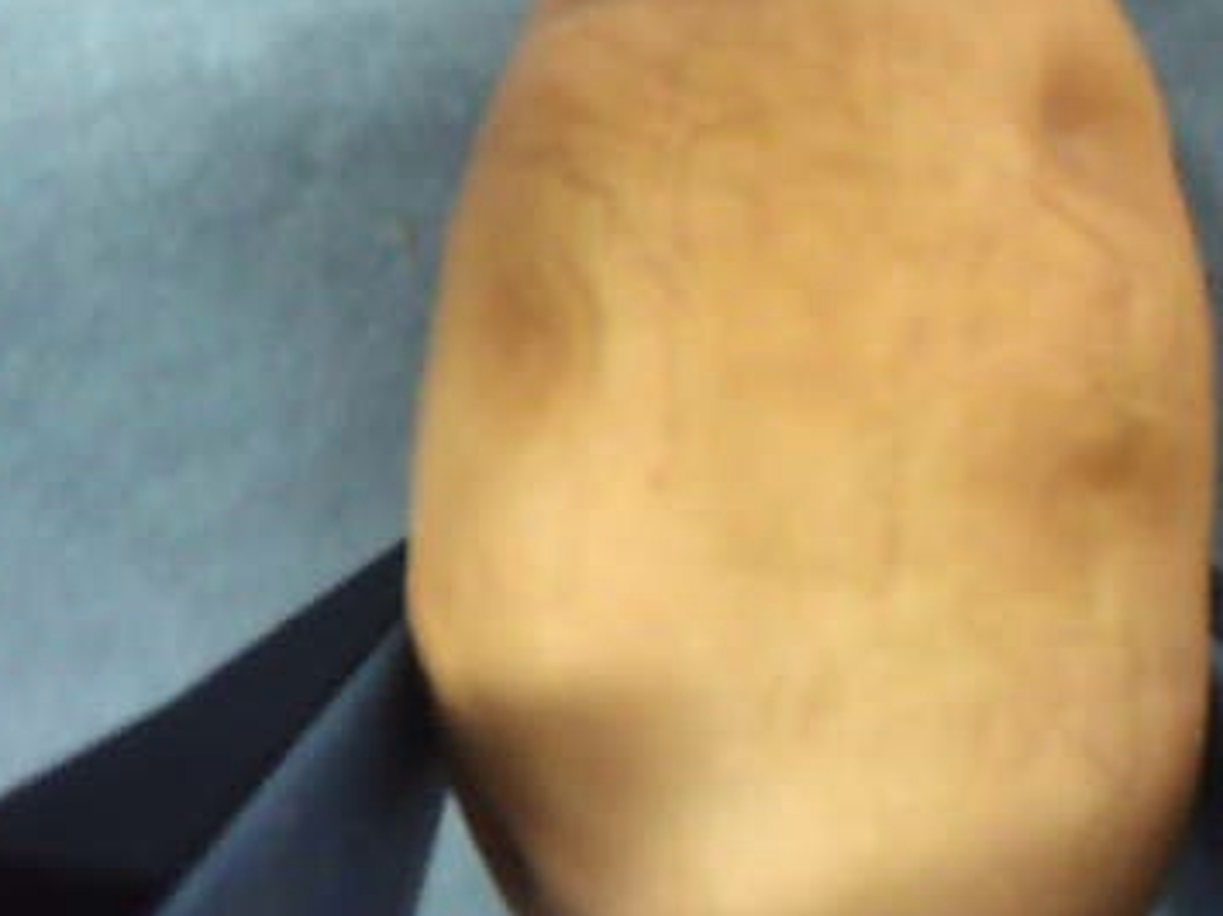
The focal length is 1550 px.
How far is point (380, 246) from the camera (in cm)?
16.0
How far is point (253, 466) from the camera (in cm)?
15.5
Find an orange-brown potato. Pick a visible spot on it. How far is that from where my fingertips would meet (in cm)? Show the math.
Where the fingertips would meet: pixel (808, 555), depth ≈ 13.4 cm
Orange-brown potato: pixel (807, 511), depth ≈ 8.4 cm
Ahead = object depth − fingertip depth = 8.4 − 13.4 = -5.0 cm
Right of the fingertips ≈ 0.0 cm
Down from the fingertips ≈ -1.2 cm
Straight-line distance = √(ahead² + right² + down²) = √((-5.0)² + 0.0² + (-1.2)²) = 5.1 cm
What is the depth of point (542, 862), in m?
0.090
